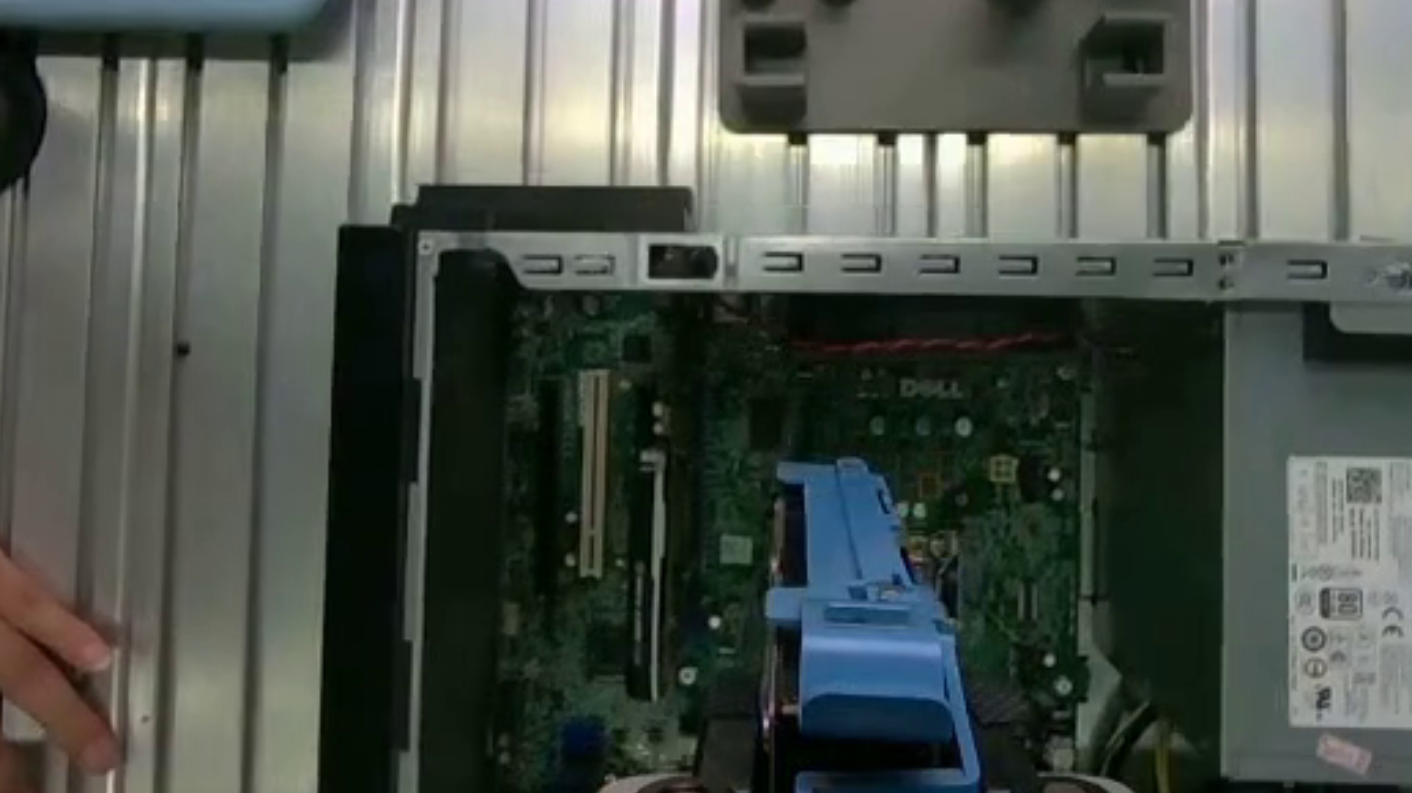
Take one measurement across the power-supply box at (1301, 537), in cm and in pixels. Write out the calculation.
Actual size ≈ 13.6 cm
Edge pixels: (1298, 781), (1304, 311)
Apparent size = √((1304 - 1298)² + (781 - 311)²) = 470 px
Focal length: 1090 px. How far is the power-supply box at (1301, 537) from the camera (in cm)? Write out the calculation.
Distance = focal length × actual size / apparent size = 1090 × 13.6 / 470 = 31.5 cm
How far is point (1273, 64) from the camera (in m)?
0.48
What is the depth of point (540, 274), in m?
0.31
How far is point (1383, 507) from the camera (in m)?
0.31
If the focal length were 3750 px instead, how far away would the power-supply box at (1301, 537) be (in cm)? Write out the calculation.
Distance = focal length × actual size / apparent size = 3750 × 13.6 / 470 = 108.5 cm
